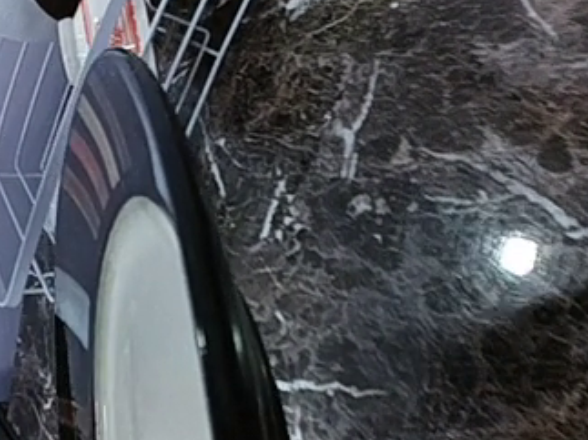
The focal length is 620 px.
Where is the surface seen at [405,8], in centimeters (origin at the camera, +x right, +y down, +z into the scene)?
(6.2, -11.9, 33.2)

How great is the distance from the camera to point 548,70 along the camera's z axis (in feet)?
0.855

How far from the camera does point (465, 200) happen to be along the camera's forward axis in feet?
0.927

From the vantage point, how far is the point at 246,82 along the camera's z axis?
42.8 cm

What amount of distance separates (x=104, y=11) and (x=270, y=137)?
130mm

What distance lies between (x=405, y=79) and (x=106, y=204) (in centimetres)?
20.2

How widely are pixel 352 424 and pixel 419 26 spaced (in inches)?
8.37

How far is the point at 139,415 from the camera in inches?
6.68

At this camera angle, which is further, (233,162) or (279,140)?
(233,162)

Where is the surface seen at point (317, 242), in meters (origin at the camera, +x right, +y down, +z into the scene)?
(0.013, 0.013, 0.348)

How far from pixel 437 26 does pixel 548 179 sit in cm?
10.7

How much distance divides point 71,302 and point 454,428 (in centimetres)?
17.2

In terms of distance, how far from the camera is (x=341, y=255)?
33.3cm

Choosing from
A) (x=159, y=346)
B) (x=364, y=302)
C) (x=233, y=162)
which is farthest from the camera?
(x=233, y=162)

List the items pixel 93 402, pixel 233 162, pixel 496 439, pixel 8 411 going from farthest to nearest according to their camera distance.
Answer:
1. pixel 8 411
2. pixel 233 162
3. pixel 496 439
4. pixel 93 402

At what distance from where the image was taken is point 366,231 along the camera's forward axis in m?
0.324

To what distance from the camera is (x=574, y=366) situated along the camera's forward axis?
22.8 cm

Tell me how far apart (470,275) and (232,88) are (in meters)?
0.238

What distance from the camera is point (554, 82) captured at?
0.258m

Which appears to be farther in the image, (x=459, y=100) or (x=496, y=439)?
(x=459, y=100)

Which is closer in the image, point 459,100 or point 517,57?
point 517,57

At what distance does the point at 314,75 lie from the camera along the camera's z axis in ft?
1.235

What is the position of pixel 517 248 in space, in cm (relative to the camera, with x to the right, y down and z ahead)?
(9.7, 1.1, 25.8)
